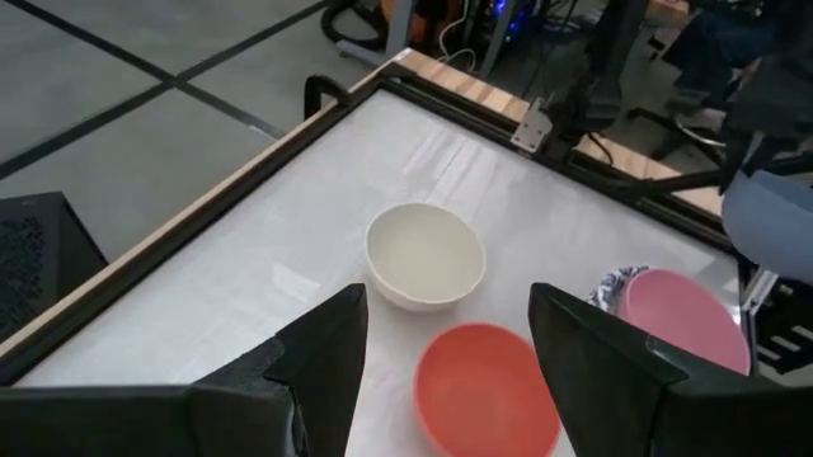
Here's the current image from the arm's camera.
Estimate how much forward motion is left before the fingertips draw level with the orange bowl at (x=484, y=401). -> 10.7 inches
Which way, and how far, should the hand shift sideways to be centered on the orange bowl at (x=484, y=401)? -> right: 2.8 inches
Based on the hand-eye camera, up or down to aim at the orange bowl at (x=484, y=401)? -> down
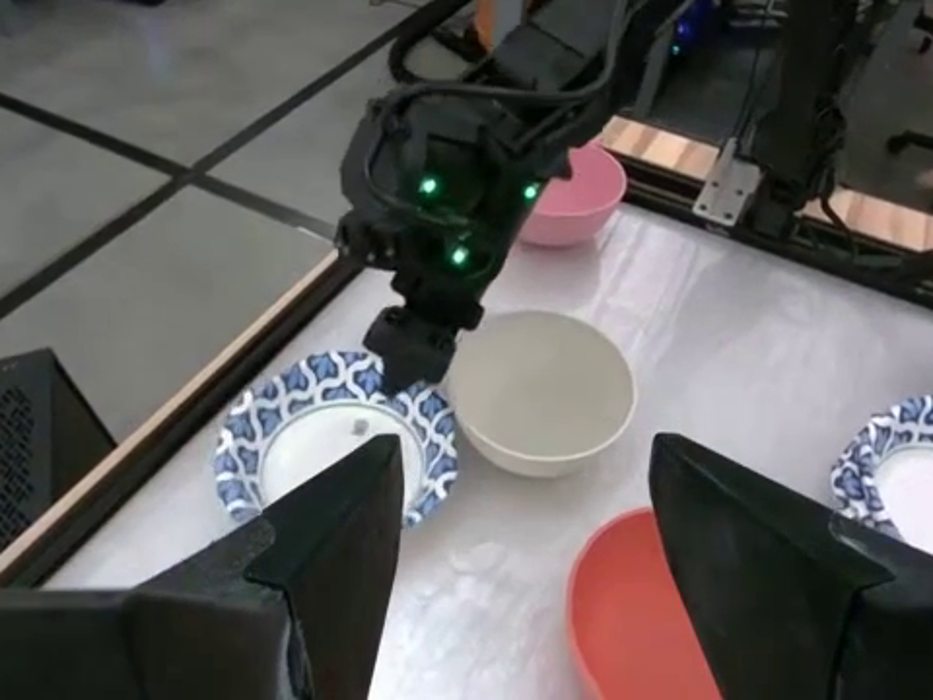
Estimate how much forward motion is left before the fingertips draw level with the orange bowl at (x=642, y=662). -> 9.2 inches
Which way, and how far, should the hand shift sideways to be centered on the orange bowl at (x=642, y=662)? -> right: 4.2 inches
Based on the hand-eye camera, up or down to aim at the orange bowl at (x=642, y=662)? -> down
